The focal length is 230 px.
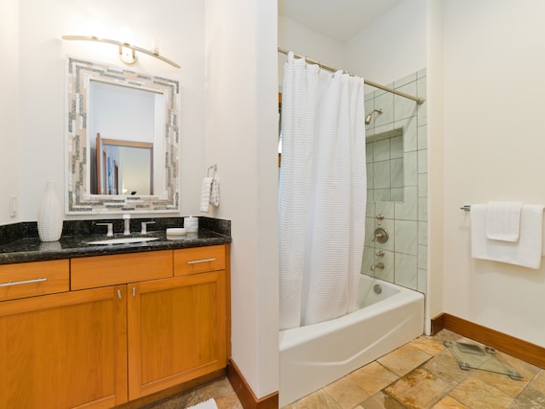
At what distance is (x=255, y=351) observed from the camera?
1134 mm

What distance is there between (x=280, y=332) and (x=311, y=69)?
161cm

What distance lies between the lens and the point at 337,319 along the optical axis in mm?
1503

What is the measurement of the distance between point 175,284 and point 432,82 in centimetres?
236

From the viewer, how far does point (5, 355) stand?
882 mm

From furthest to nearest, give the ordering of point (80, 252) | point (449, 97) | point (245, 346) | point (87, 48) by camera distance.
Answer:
point (449, 97), point (87, 48), point (245, 346), point (80, 252)

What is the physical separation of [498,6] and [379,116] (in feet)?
3.13

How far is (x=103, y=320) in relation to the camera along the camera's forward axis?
1.06 m

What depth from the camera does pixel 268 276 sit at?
116cm

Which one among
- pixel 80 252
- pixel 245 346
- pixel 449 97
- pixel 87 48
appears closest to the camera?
pixel 80 252

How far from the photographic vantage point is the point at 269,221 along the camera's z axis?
116 cm

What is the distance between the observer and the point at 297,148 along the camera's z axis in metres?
1.39

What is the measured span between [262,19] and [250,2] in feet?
0.48

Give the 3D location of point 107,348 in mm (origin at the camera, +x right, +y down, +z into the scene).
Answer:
(-793, 690, 1066)

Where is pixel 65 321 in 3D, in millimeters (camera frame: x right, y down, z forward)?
(-931, 525, 987)

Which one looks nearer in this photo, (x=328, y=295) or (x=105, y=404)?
(x=105, y=404)

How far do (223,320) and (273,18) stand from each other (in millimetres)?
1668

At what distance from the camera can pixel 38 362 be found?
94 centimetres

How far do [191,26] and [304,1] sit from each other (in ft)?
3.29

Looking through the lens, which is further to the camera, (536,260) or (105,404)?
(536,260)

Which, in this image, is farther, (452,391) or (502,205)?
(502,205)

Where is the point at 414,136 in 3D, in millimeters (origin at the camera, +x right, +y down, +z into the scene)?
(1160, -560, 1971)

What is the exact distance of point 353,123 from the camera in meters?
1.65
